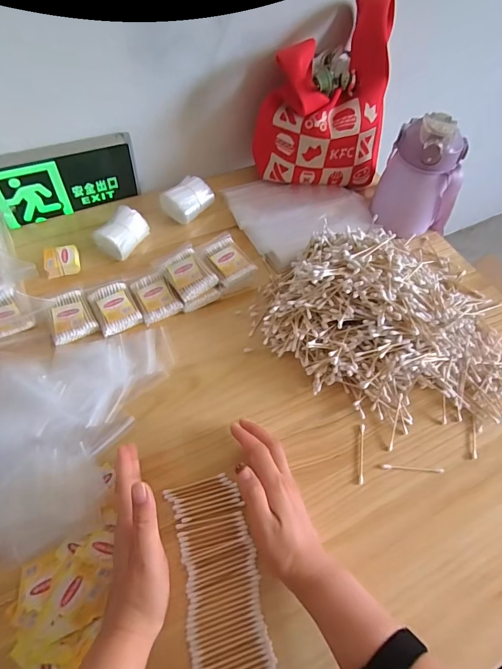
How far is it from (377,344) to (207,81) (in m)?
0.494

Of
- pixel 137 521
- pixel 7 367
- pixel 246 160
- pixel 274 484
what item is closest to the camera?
pixel 137 521

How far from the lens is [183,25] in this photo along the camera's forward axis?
0.572 meters

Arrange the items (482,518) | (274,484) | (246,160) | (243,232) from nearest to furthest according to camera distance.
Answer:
(274,484), (482,518), (243,232), (246,160)

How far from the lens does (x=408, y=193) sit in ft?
2.041

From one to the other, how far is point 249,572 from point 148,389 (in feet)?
0.774

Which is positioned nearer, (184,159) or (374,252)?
(374,252)

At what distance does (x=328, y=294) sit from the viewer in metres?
0.511

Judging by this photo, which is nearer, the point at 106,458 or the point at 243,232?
the point at 106,458

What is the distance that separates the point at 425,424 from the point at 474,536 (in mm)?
127

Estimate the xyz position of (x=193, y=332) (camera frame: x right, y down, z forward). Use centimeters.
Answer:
(-7.9, -0.3, 55.1)

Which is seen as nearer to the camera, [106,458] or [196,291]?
[106,458]

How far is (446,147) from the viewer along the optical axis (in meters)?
0.554

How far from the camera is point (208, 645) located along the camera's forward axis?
0.370 m

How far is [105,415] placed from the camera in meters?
0.483

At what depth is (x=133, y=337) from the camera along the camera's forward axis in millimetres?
537

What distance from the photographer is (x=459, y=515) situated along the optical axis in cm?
44.1

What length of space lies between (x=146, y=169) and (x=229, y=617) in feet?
2.160

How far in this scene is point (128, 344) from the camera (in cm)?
53.0

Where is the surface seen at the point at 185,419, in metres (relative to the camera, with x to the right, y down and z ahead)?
(-0.081, 0.105, 0.494)

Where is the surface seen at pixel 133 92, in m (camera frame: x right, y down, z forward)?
(-0.183, -0.378, 0.619)

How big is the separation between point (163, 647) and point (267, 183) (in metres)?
0.674

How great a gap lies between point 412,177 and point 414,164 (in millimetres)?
25
